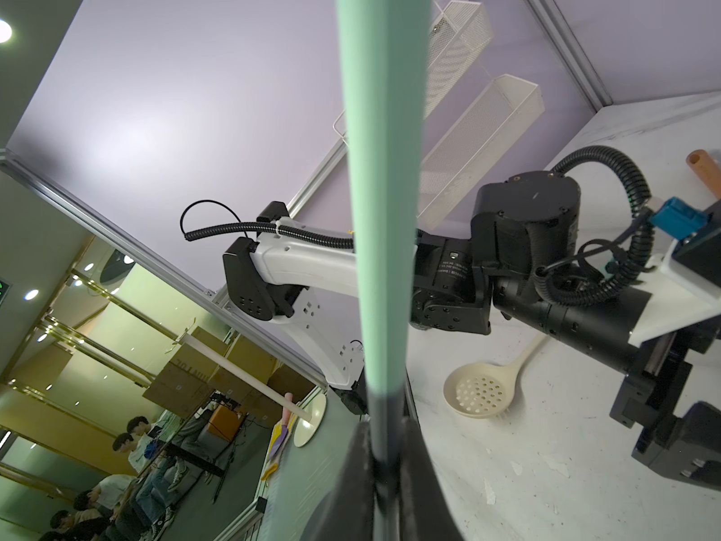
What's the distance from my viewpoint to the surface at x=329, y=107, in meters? 0.698 meters
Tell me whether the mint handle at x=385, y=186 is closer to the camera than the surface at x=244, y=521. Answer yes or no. yes
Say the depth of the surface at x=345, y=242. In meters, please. 0.325 meters
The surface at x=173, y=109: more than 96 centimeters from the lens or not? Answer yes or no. no
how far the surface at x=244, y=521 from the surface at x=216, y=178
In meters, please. 0.807 meters
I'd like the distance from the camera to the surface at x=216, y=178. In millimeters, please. 755 millimeters
